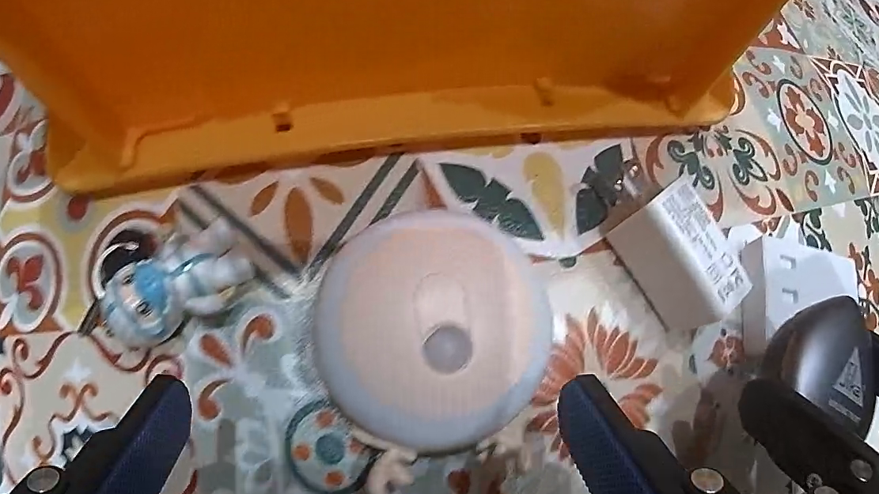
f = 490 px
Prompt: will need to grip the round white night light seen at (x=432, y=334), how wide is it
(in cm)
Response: Roughly 6.8 centimetres.

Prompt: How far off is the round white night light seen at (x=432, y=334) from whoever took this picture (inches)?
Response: Roughly 4.9 inches.

